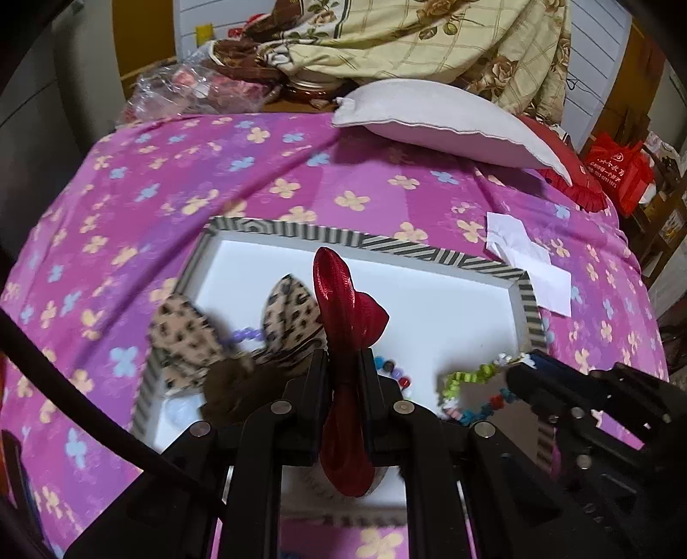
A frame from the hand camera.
Who's farther from the camera here, the spot at 254,114 or the spot at 466,223?
[A] the spot at 254,114
[B] the spot at 466,223
[A]
Who's farther from the camera here, the spot at 278,161 or the spot at 489,274?
[A] the spot at 489,274
[B] the spot at 278,161
[B]
Who's farther from the camera here, the spot at 171,247 or the spot at 510,153?
[A] the spot at 510,153
[B] the spot at 171,247
[A]
Distance from camera to the spot at 492,152: does it exceed 16 cm?
[A] Yes
[B] No
[A]
